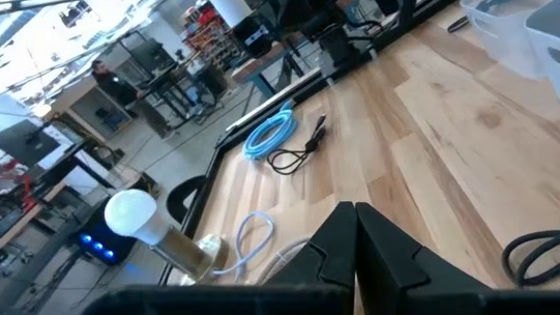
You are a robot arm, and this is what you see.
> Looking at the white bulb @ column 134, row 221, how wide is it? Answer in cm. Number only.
5.4
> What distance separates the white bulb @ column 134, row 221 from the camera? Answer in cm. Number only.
40.7
